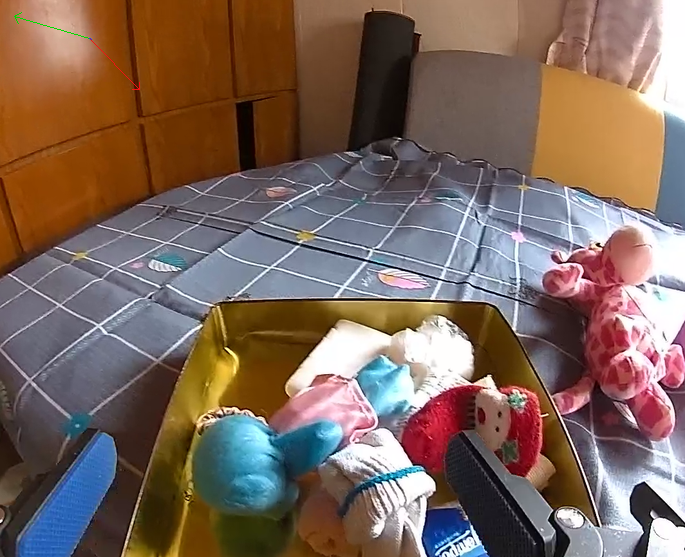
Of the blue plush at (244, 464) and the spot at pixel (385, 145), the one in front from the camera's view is the blue plush at (244, 464).
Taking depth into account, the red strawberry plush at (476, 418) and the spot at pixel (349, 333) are sixteen centimetres apart.
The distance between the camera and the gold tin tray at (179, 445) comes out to twenty-five centimetres.
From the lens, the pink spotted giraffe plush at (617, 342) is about thirty centimetres away.
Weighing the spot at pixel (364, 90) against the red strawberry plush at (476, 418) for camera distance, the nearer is the red strawberry plush at (476, 418).
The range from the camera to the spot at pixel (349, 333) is thirty-five centimetres.
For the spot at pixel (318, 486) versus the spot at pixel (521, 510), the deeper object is the spot at pixel (318, 486).
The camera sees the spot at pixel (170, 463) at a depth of twenty-three centimetres.
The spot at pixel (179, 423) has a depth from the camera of twenty-five centimetres.
